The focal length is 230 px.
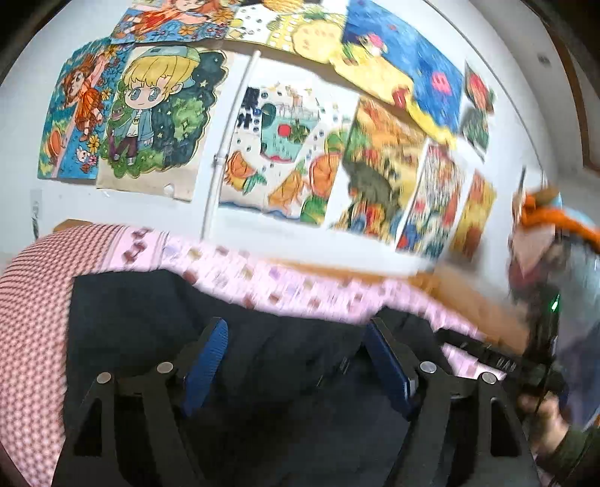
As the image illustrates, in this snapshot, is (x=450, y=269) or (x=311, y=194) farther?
(x=450, y=269)

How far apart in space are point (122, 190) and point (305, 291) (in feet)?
1.468

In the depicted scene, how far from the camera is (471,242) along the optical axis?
80.1cm

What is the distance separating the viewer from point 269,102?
0.406 meters

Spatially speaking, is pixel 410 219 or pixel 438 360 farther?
pixel 410 219

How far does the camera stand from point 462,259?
0.821 meters

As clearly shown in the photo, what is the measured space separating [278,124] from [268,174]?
4.54 inches

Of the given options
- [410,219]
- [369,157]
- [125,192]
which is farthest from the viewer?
[410,219]

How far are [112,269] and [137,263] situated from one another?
0.117 feet

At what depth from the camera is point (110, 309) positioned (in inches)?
5.69

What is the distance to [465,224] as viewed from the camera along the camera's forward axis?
2.434ft

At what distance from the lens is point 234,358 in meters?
0.190

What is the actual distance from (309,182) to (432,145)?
0.419 m

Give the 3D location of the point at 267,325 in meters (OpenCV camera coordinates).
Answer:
(-0.031, 0.070, 0.244)

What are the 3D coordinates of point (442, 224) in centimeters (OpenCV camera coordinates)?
(51.3, -12.8, 69.7)

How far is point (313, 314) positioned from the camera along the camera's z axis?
348mm

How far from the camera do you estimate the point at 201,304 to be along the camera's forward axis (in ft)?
0.701

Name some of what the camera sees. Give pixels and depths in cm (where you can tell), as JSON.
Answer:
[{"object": "white wall", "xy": [23, 112]}, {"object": "pink patterned sheet", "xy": [263, 281], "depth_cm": 35.1}, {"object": "large dark navy garment", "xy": [158, 311], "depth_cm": 17.5}]
